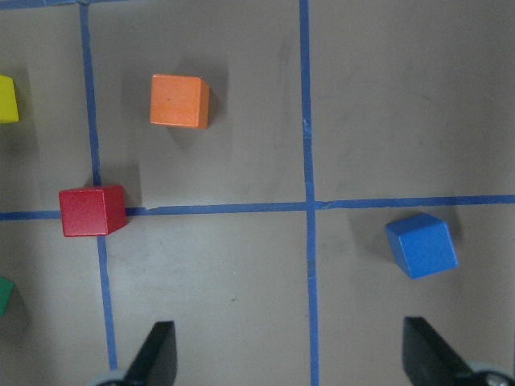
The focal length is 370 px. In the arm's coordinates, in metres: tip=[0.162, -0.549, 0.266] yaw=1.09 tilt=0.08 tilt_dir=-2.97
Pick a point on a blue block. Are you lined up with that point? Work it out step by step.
Blue block: at (421, 243)
Going straight down, the gripper lands at: (282, 232)
Offset right in the image ≈ 0.138 m
Offset up in the image ≈ -0.007 m
Image right, in the arm's axes = (cos(yaw), sin(yaw)) = (cos(1.09), sin(1.09)) = (0.462, 0.887)
Image up, in the arm's axes = (-sin(yaw), cos(yaw)) = (-0.887, 0.462)
Move = offset right * image right + offset up * image up = 0.138 * (0.462, 0.887) + (-0.007) * (-0.887, 0.462) = (0.070, 0.119) m
Goal = tip + move = (0.162, -0.549) + (0.070, 0.119) = (0.232, -0.430) m
Length of the move = sqrt(0.070^2 + 0.119^2) = 0.138 m
Lined up (within 0.02 m)? 0.138 >= 0.02, so no
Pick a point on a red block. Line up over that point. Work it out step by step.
Red block: at (92, 211)
Going straight down, the gripper lands at: (282, 232)
Offset right in the image ≈ -0.194 m
Offset up in the image ≈ 0.033 m
Image right, in the arm's axes = (cos(yaw), sin(yaw)) = (cos(1.09), sin(1.09)) = (0.462, 0.887)
Image up, in the arm's axes = (-sin(yaw), cos(yaw)) = (-0.887, 0.462)
Move = offset right * image right + offset up * image up = -0.194 * (0.462, 0.887) + 0.033 * (-0.887, 0.462) = (-0.119, -0.157) m
Goal = tip + move = (0.162, -0.549) + (-0.119, -0.157) = (0.043, -0.706) m
Length of the move = sqrt((-0.119)^2 + (-0.157)^2) = 0.197 m
Lined up before moving (within 0.02 m)? 0.197 >= 0.02, so no
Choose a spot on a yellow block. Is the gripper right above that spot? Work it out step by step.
Yellow block: at (8, 96)
Going straight down, the gripper lands at: (282, 232)
Offset right in the image ≈ -0.299 m
Offset up in the image ≈ 0.159 m
Image right, in the arm's axes = (cos(yaw), sin(yaw)) = (cos(1.09), sin(1.09)) = (0.462, 0.887)
Image up, in the arm's axes = (-sin(yaw), cos(yaw)) = (-0.887, 0.462)
Move = offset right * image right + offset up * image up = -0.299 * (0.462, 0.887) + 0.159 * (-0.887, 0.462) = (-0.279, -0.192) m
Goal = tip + move = (0.162, -0.549) + (-0.279, -0.192) = (-0.117, -0.741) m
Length of the move = sqrt((-0.279)^2 + (-0.192)^2) = 0.339 m
Lined up (within 0.02 m)? 0.339 >= 0.02, so no
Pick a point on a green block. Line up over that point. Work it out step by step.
Green block: at (6, 285)
Going straight down, the gripper lands at: (282, 232)
Offset right in the image ≈ -0.328 m
Offset up in the image ≈ -0.058 m
Image right, in the arm's axes = (cos(yaw), sin(yaw)) = (cos(1.09), sin(1.09)) = (0.462, 0.887)
Image up, in the arm's axes = (-sin(yaw), cos(yaw)) = (-0.887, 0.462)
Move = offset right * image right + offset up * image up = -0.328 * (0.462, 0.887) + (-0.058) * (-0.887, 0.462) = (-0.100, -0.318) m
Goal = tip + move = (0.162, -0.549) + (-0.100, -0.318) = (0.062, -0.867) m
Length of the move = sqrt((-0.100)^2 + (-0.318)^2) = 0.333 m
Lined up before moving (within 0.02 m)? 0.333 >= 0.02, so no
